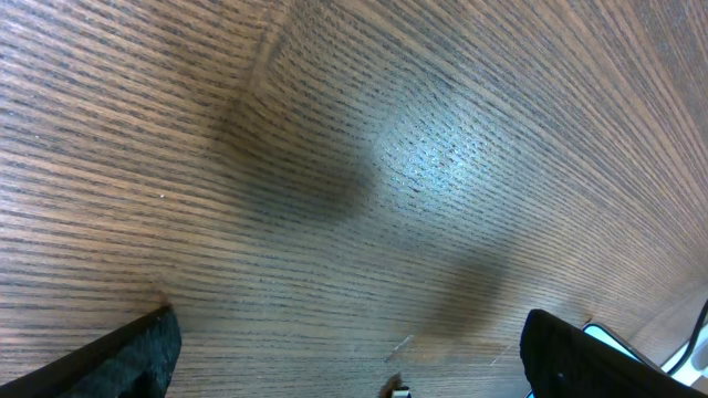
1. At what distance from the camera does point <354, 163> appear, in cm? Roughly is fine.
10 cm
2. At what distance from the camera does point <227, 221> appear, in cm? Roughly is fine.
9 cm
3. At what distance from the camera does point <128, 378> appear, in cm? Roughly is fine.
8 cm
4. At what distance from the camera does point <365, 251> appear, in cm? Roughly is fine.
12 cm
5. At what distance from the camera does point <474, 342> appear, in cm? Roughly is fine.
18 cm
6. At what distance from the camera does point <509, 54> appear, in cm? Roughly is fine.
10 cm
